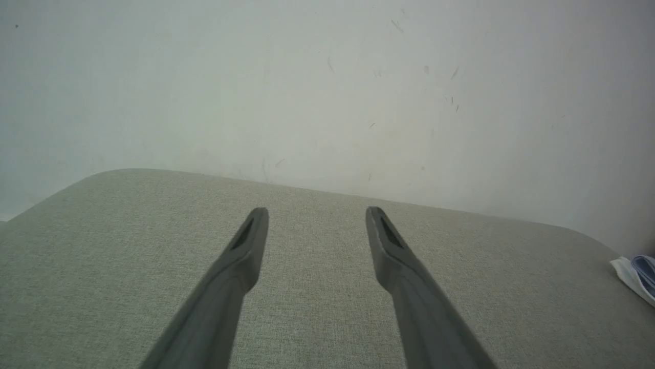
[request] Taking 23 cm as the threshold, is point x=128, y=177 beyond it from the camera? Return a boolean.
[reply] true
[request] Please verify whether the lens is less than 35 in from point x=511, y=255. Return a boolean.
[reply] true
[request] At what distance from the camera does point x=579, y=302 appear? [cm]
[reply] The camera is 30.0 cm from point x=579, y=302.
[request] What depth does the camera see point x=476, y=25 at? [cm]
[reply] Estimated at 48.6 cm.
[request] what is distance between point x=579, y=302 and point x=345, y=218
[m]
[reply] About 0.319 m apart.
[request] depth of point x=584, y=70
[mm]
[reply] Roughly 523 mm from the viewpoint.
